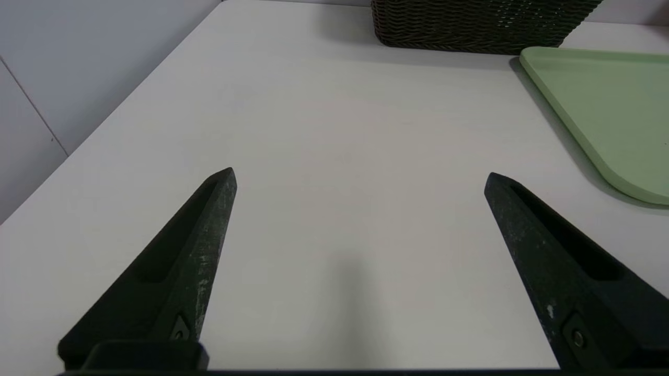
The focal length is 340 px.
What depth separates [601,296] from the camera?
7.1cm

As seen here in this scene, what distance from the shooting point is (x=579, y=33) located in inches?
19.70

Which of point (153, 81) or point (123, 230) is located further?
point (153, 81)

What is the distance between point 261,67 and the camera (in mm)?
384

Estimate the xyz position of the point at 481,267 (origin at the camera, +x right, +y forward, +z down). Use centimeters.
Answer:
(9.0, 20.5, 4.7)

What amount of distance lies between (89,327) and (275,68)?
361 millimetres

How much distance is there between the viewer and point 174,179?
0.818 ft

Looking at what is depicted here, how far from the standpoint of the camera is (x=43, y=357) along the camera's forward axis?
160 millimetres

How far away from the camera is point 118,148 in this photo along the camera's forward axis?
274mm

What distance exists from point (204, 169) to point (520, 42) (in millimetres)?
407

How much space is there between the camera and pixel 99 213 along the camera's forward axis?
0.737 ft

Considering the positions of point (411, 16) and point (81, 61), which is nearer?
point (81, 61)

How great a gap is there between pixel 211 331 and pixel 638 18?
2.449ft

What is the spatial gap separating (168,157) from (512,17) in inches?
15.83

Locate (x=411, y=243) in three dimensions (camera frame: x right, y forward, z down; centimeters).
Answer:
(5.0, 21.7, 3.4)

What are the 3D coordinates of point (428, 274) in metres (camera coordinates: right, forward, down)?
(0.057, 0.201, 0.050)

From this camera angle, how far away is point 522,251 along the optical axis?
10.1 centimetres

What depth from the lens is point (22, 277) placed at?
0.622ft

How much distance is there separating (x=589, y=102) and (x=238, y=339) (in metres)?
0.399

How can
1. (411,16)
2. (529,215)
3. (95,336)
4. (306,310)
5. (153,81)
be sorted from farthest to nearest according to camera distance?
(411,16)
(153,81)
(306,310)
(529,215)
(95,336)

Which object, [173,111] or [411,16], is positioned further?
[411,16]

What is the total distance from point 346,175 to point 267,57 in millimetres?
224

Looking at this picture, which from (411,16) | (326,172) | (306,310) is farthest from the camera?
(411,16)
